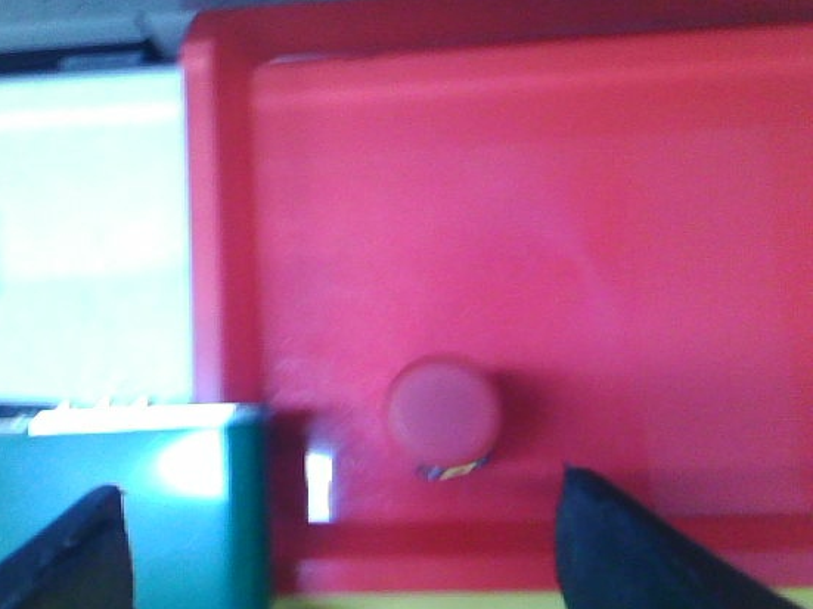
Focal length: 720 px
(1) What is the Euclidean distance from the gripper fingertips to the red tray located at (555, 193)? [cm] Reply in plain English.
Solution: I'd put it at 24 centimeters.
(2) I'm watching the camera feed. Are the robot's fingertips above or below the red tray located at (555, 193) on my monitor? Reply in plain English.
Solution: The robot's fingertips appear below the red tray located at (555, 193) in the photo.
